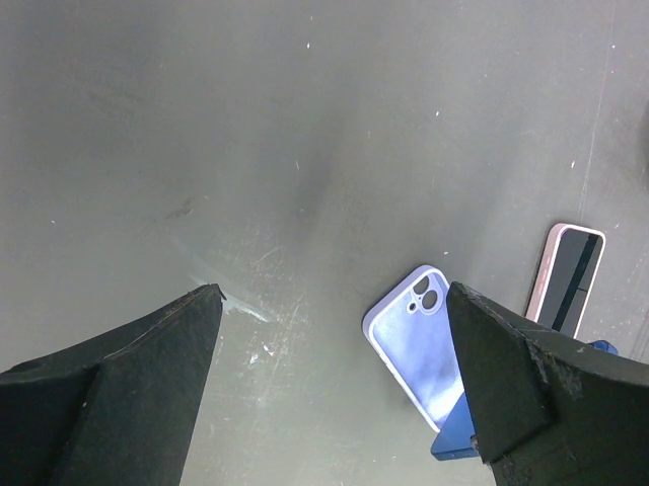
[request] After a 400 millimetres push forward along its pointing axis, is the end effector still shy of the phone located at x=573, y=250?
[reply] Nope.
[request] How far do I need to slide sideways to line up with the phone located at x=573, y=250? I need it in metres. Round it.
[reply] Right by 0.23 metres.
